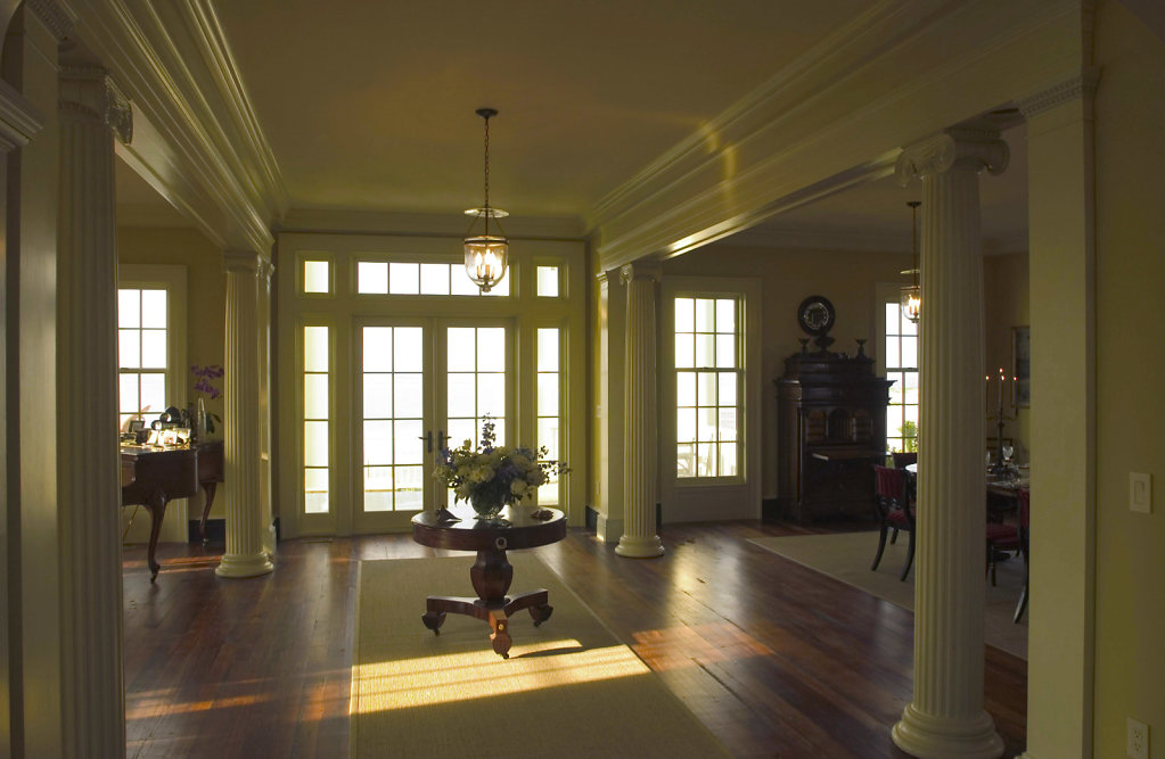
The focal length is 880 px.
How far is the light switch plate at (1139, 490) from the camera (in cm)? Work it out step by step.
Edge pixels: (1140, 472), (1140, 513)
True size ≈ 12.9 cm
Size in pixels = 513 - 472 = 41 px
Depth = focal length × true size / size in pixels = 880 × 12.9 / 41 = 276.9 cm
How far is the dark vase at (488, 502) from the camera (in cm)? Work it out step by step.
Edge pixels: (470, 502), (507, 502)
True size ≈ 22.3 cm
Size in pixels = 507 - 470 = 37 px
Depth = focal length × true size / size in pixels = 880 × 22.3 / 37 = 530.4 cm
